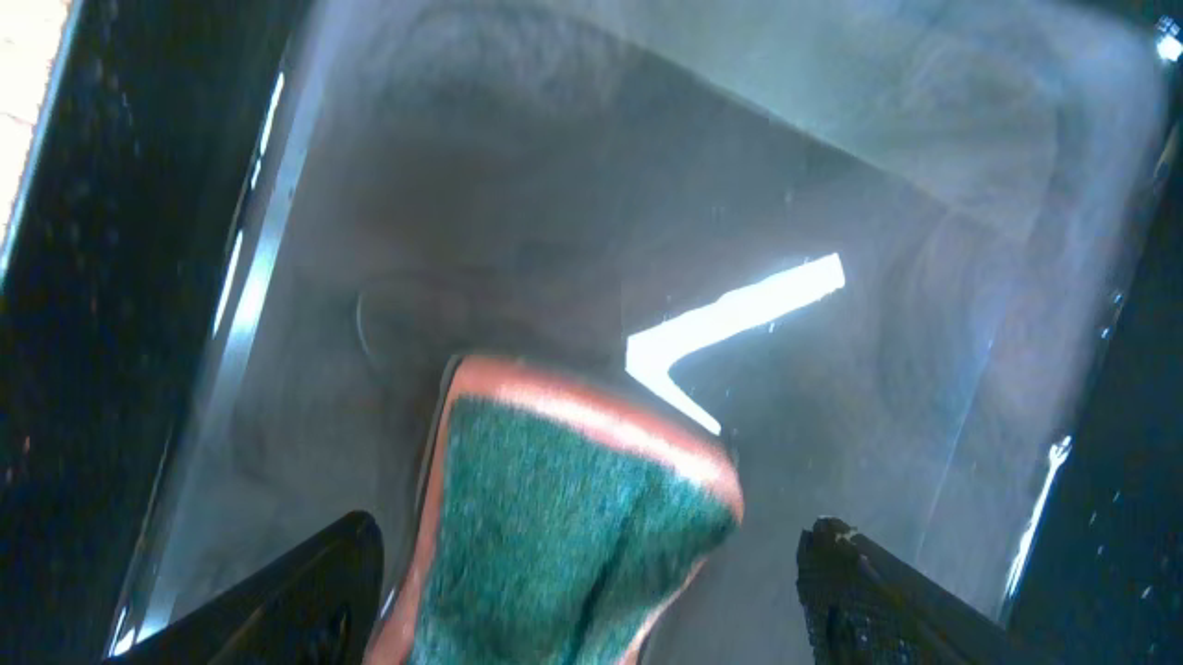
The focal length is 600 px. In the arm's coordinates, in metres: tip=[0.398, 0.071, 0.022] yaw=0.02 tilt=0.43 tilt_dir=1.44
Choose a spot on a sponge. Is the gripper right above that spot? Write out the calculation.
Sponge: at (585, 499)
Spot straight below the gripper: (586, 546)
Offset right in the image ≈ 0.000 m
Offset up in the image ≈ 0.009 m
Image right, in the arm's axes = (cos(yaw), sin(yaw)) = (cos(0.02), sin(0.02)) = (1.000, 0.020)
Image up, in the arm's axes = (-sin(yaw), cos(yaw)) = (-0.020, 1.000)
Move = offset right * image right + offset up * image up = 0.000 * (1.000, 0.020) + 0.009 * (-0.020, 1.000) = (0.000, 0.009) m
Goal = tip + move = (0.398, 0.071) + (0.000, 0.009) = (0.398, 0.080) m
Distance to move = sqrt(0.000^2 + 0.009^2) = 0.009 m
Lined up (within 0.02 m)? 0.009 < 0.02, so yes
